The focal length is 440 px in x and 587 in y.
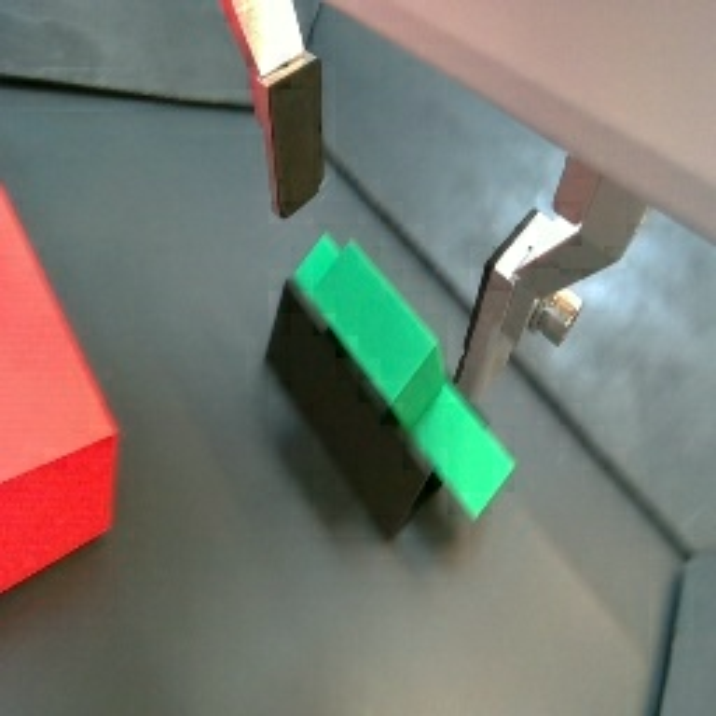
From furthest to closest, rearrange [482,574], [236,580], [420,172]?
[420,172], [482,574], [236,580]

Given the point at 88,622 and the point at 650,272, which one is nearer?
the point at 88,622

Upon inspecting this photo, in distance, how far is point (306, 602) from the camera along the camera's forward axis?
0.677 ft

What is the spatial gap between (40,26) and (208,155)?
0.479ft

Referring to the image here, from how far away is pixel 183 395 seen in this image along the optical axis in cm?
24.7

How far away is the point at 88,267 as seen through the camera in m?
0.274

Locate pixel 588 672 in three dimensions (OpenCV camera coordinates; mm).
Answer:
(136, 133, 247)

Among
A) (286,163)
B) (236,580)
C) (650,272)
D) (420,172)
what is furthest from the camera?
(420,172)

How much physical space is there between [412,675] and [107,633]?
134 millimetres

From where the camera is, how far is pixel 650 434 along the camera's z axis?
374 millimetres

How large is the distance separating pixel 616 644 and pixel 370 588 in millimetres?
166

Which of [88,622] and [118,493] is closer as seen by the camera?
[88,622]

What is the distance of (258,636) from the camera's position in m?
0.190

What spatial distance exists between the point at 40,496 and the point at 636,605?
347 millimetres

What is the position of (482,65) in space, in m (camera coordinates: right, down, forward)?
(0.021, -0.035, 0.068)

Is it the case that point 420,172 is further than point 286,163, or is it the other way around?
point 420,172

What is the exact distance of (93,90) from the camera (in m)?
0.400

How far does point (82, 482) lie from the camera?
0.158 m

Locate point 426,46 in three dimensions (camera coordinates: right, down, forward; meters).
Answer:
(0.013, -0.040, 0.074)

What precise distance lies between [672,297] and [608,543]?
0.194m

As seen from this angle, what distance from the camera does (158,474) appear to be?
0.214 meters

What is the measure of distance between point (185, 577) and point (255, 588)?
0.031m

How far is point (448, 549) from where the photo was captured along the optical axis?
0.850 feet
